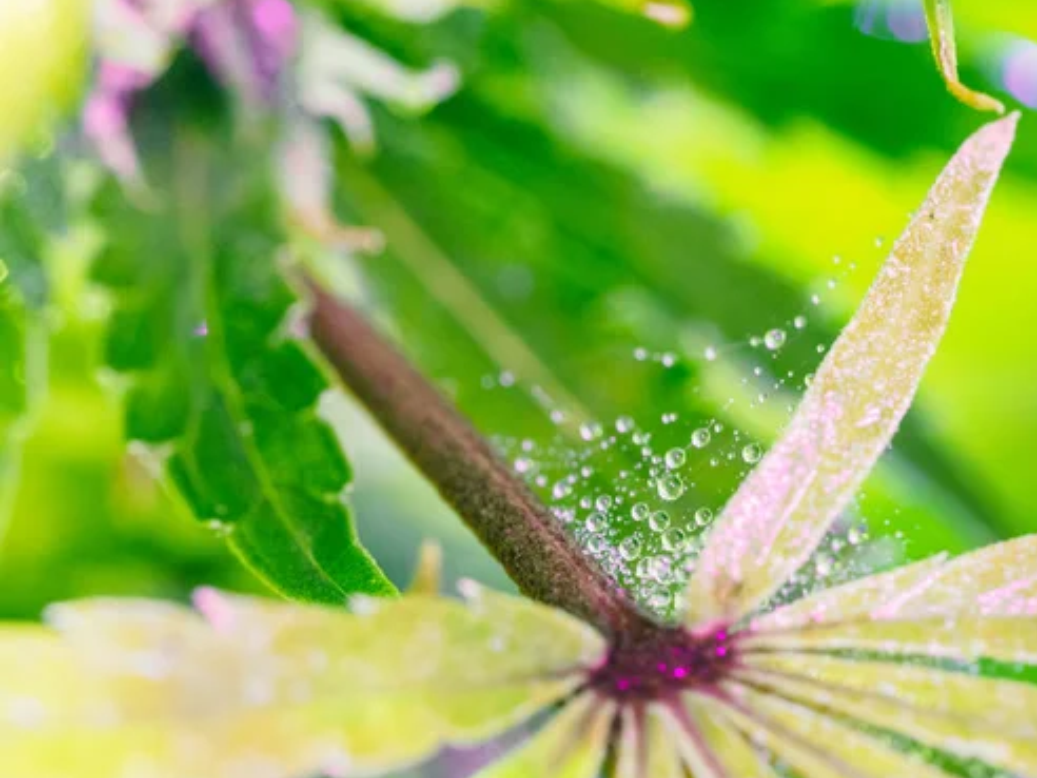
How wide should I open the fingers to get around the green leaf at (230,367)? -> 1.1 cm
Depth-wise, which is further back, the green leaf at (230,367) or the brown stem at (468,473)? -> the green leaf
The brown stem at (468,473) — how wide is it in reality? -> 0.3 cm
